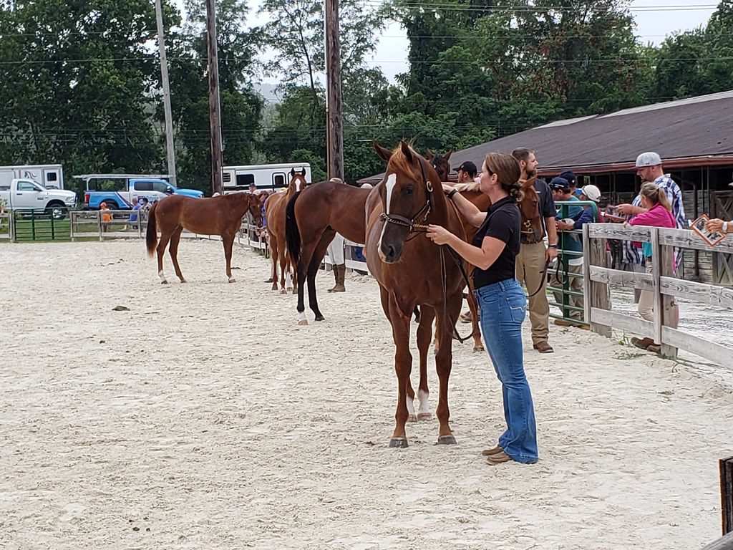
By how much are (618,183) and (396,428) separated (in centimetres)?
1780

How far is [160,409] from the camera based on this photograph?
6.67 m

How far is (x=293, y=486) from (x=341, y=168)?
13.6 m

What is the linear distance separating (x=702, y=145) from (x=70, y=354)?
12522 mm

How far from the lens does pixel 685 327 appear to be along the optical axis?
9.83 metres

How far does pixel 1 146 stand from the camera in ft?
172

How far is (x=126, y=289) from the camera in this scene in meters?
15.6

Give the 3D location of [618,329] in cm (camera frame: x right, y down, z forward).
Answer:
(256, 55, 909)

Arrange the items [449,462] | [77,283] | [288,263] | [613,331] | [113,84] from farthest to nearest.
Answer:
[113,84]
[77,283]
[288,263]
[613,331]
[449,462]

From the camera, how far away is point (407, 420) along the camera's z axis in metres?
5.95

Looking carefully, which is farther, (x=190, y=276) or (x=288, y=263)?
(x=190, y=276)

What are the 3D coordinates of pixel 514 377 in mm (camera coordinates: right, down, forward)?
(835, 580, 5062)

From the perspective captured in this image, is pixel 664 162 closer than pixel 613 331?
No

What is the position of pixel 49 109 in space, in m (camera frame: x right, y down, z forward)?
(-18.47, -9.66, 52.25)

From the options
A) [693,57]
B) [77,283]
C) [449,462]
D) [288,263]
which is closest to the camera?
[449,462]

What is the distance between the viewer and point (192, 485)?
4859 mm

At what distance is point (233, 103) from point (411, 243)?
162ft

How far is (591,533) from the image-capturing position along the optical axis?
4.01 metres

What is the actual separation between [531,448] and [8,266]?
62.0 ft

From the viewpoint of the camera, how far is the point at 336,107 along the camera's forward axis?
17766 mm

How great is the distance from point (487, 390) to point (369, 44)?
50.8 metres

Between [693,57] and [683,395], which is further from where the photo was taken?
[693,57]

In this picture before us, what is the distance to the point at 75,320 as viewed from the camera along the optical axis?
462 inches
